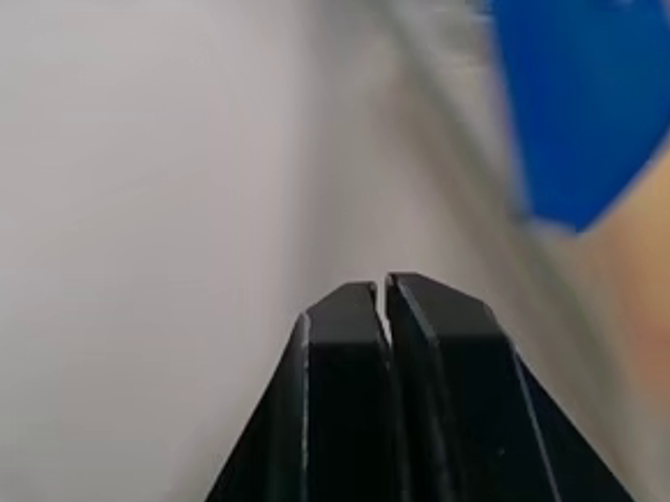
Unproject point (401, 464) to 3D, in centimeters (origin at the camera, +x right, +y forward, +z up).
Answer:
(0.5, 6.7, -1.5)

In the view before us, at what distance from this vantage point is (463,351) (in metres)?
0.074

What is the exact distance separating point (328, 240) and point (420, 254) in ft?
0.056

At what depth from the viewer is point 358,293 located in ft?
0.295

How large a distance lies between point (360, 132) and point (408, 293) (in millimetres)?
107

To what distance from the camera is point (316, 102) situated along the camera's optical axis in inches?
7.61

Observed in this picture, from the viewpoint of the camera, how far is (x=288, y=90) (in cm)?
19.5

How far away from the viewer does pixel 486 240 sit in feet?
0.553

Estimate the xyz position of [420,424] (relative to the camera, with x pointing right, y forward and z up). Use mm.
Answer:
(6, 69, -13)

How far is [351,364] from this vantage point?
7.4 cm

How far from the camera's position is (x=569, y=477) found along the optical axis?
0.215 ft

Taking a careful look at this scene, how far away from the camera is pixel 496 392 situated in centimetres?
7.1

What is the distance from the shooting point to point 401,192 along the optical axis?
17.7cm

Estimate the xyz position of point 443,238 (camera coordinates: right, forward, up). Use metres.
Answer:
(0.020, 0.169, 0.002)
